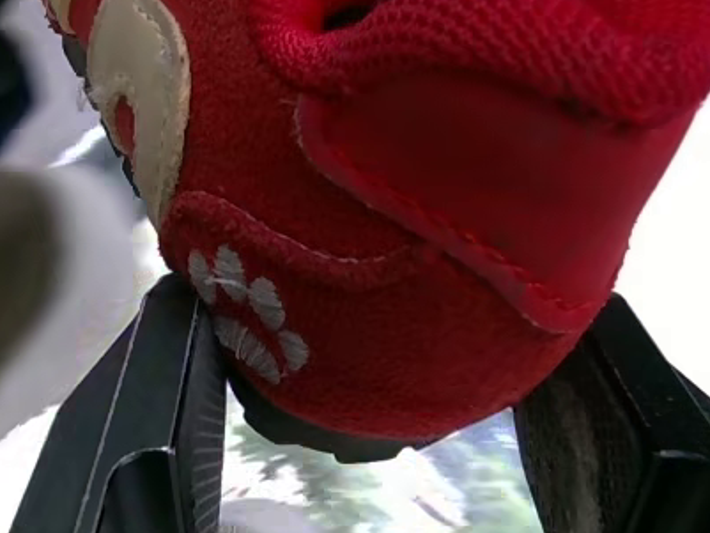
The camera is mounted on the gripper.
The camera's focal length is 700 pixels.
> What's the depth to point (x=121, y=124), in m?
0.08 meters or so.
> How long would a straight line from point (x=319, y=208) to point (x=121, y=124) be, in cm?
approx 3 centimeters
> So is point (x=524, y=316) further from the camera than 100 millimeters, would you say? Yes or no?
No.
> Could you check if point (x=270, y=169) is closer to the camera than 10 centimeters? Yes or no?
Yes.
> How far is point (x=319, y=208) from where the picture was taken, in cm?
It's roughly 6 centimeters from the lens.
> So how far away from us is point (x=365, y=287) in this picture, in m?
Its depth is about 0.06 meters.
